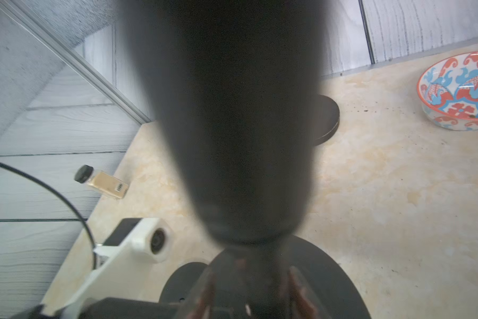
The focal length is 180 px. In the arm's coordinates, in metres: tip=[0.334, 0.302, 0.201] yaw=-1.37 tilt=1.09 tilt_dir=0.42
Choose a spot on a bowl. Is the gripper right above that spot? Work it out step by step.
Bowl: at (462, 88)
Where the gripper would land: (306, 286)
Error right in the picture ≈ 0.259 m
Error up in the picture ≈ 0.227 m
Picture right, in the arm's axes = (cos(yaw), sin(yaw)) = (cos(-1.37), sin(-1.37)) = (0.199, -0.980)
Picture up, in the arm's axes = (-sin(yaw), cos(yaw)) = (0.980, 0.199)
Move = error right × picture right + error up × picture up = 0.259 × (0.199, -0.980) + 0.227 × (0.980, 0.199) = (0.274, -0.209) m
Target = tip + move = (0.334, 0.302) + (0.274, -0.209) = (0.608, 0.093) m
Distance to move = √(0.274² + (-0.209)²) = 0.345 m
Lined up (within 0.02 m)? 0.345 ≥ 0.02, so no
